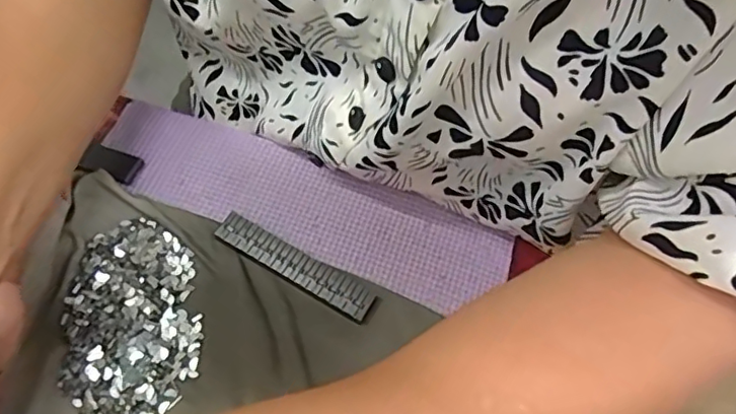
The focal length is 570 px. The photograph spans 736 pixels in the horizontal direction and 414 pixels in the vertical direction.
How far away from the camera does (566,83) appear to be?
206mm

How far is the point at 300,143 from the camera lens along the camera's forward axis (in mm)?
337

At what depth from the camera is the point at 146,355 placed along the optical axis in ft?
0.99

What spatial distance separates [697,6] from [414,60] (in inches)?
4.16

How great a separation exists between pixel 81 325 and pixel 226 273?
3.11 inches

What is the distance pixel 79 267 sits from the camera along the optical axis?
1.044 feet

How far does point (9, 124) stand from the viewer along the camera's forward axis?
246mm

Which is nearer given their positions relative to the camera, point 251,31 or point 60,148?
point 60,148

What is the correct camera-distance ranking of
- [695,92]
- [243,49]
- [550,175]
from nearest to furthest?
[695,92], [550,175], [243,49]

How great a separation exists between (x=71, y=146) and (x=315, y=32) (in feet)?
0.43

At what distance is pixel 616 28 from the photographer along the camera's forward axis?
7.39 inches

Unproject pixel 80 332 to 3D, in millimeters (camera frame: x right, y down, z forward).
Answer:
(-152, 66, 300)

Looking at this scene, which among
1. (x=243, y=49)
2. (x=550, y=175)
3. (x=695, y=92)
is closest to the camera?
(x=695, y=92)

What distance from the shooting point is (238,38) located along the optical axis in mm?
326

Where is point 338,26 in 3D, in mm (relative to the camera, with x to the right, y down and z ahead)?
(-14, -82, 258)

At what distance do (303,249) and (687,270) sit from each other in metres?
0.21

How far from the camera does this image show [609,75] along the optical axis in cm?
19.5

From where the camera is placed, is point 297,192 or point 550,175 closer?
point 550,175

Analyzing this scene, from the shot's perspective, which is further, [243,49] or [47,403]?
[243,49]

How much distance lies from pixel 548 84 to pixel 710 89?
2.02 inches

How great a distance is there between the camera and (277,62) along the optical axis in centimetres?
34.4

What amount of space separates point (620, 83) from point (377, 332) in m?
0.19

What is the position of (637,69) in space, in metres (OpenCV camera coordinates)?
(0.089, -0.046, 0.189)
